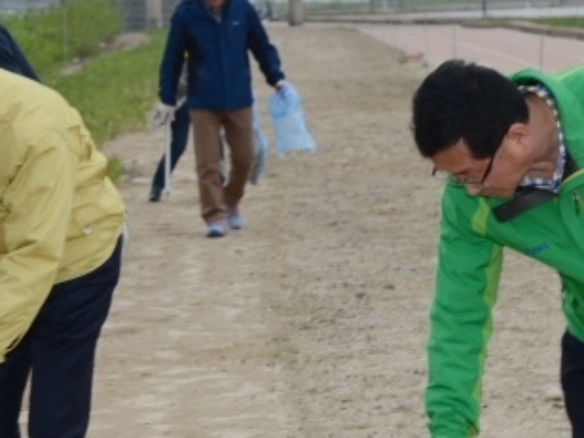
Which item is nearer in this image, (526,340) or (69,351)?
(69,351)

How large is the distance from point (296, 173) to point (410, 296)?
6396 millimetres

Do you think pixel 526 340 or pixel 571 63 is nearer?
pixel 526 340

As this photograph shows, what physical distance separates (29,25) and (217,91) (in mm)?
22802

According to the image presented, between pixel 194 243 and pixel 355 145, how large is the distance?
6623mm

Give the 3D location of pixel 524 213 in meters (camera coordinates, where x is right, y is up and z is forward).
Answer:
(0.48, 0.01, 4.16)

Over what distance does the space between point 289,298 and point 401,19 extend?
202 ft

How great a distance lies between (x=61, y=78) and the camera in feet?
94.7

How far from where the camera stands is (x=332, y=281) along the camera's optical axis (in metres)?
11.3

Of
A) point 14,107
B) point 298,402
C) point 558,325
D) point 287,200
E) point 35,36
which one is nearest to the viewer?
point 14,107

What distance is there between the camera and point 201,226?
45.2 ft

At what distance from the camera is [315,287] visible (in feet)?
36.7

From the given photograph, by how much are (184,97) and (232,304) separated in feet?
10.5

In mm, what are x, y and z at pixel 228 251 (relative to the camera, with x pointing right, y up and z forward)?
(-404, -205, 12630)

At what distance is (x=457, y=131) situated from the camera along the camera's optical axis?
12.6ft

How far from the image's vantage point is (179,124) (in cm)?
1461

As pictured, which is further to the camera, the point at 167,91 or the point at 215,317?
the point at 167,91

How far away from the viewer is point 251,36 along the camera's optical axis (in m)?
12.7

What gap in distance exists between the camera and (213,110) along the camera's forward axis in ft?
41.2

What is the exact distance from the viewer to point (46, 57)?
3131cm

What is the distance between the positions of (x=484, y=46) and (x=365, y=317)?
3392cm

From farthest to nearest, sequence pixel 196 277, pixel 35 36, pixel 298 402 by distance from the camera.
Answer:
pixel 35 36 > pixel 196 277 > pixel 298 402

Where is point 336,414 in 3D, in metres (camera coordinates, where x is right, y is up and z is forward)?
(0.18, -0.79, 8.07)
